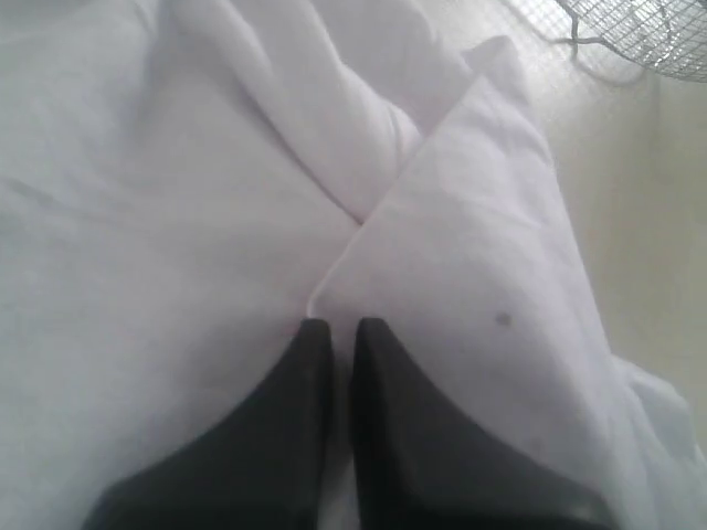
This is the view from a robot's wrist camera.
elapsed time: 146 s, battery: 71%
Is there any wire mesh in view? Yes, at the top right.
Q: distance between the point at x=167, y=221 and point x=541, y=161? 128 mm
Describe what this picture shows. Two dark gripper fingers reach over crumpled, pale fabric on a light surface, with part of a wire mesh object in the top right corner.
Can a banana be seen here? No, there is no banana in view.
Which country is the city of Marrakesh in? Marrakesh is in Morocco.
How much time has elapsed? The elapsed time is 146 seconds.
